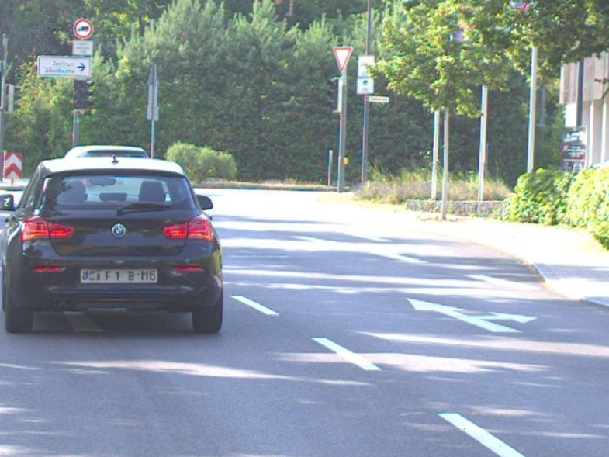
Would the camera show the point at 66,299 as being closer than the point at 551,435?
No

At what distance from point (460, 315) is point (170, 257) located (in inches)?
185

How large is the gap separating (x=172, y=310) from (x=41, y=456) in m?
7.68

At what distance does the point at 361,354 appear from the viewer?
19835 millimetres

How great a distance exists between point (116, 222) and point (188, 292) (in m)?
0.81

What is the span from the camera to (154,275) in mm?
20772

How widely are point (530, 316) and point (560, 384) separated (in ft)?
23.7

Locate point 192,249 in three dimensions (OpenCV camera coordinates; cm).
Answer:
(-89, 17, 2101)

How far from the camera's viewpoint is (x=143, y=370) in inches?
721

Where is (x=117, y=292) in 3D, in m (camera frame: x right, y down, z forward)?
(-1.45, 0.49, 20.62)

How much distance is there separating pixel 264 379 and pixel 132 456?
175 inches

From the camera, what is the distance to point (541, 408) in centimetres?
1604

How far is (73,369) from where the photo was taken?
18.4m

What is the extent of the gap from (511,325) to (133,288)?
4175 mm

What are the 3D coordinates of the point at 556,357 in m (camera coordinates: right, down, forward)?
(1.89, 0.96, 19.95)

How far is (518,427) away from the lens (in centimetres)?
1484

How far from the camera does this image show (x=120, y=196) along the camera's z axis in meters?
21.0

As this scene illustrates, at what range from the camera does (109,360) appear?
62.0ft

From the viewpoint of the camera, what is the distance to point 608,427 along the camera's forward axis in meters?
14.9
